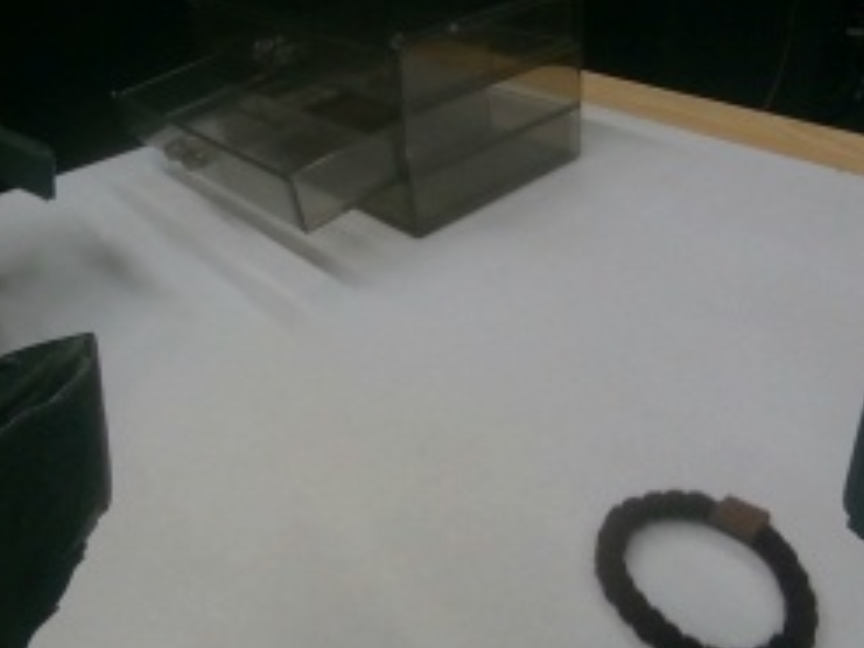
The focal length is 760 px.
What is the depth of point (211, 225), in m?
0.460
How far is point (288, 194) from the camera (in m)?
0.358
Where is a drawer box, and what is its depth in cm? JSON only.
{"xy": [393, 85], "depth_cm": 37.0}
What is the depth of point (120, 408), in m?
0.328
